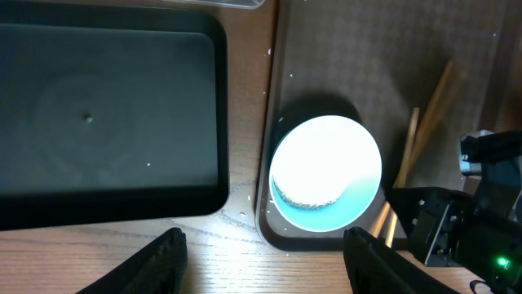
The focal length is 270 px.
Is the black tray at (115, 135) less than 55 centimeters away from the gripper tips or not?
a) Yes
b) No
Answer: a
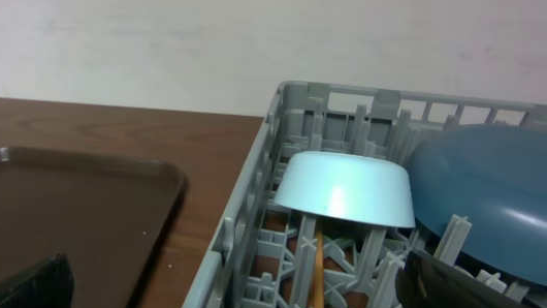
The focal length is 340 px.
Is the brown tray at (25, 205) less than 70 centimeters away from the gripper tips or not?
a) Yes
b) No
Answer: a
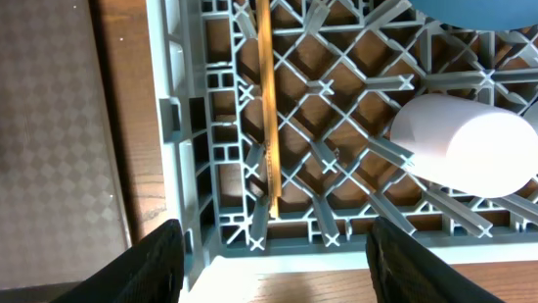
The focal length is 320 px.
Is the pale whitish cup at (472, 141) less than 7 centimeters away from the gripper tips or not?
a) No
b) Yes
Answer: a
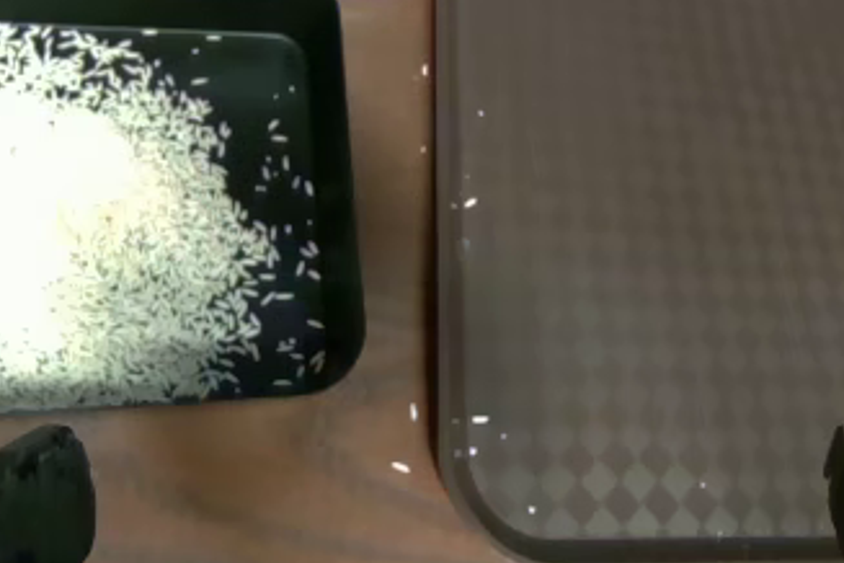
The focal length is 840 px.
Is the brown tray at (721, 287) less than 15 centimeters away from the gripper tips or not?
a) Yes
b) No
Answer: b
